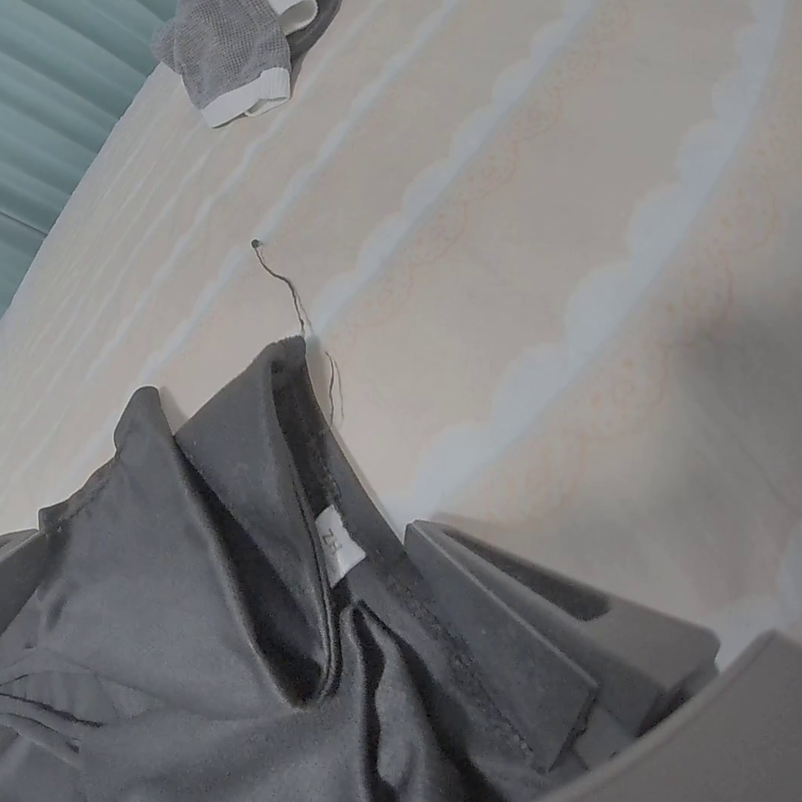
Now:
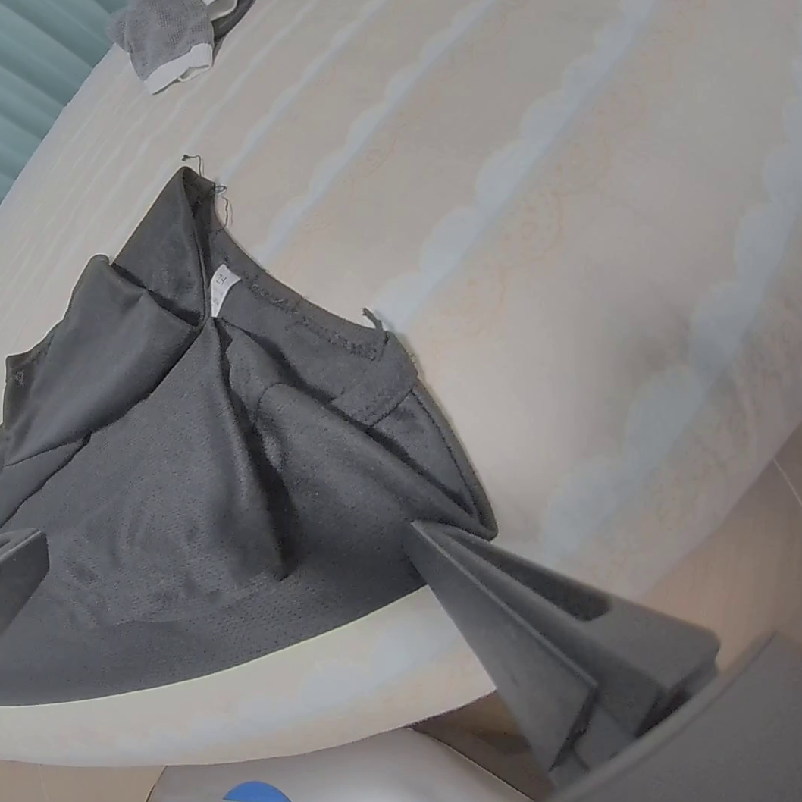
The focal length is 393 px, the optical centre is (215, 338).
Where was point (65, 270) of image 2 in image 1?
[114, 360]
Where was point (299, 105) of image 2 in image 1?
[455, 211]
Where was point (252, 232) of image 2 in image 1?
[385, 456]
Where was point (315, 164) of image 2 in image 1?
[502, 359]
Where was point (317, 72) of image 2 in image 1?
[480, 149]
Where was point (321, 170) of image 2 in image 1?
[513, 381]
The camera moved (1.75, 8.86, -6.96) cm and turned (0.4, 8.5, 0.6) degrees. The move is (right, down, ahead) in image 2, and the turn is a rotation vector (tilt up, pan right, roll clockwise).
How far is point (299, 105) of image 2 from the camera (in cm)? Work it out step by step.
In image 1: (455, 211)
Lens distortion: too large to triangulate
Estimated depth ≈ 20.3 cm
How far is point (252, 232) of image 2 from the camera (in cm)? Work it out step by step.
In image 1: (385, 456)
Lens distortion: too large to triangulate
Estimated depth ≈ 18.9 cm
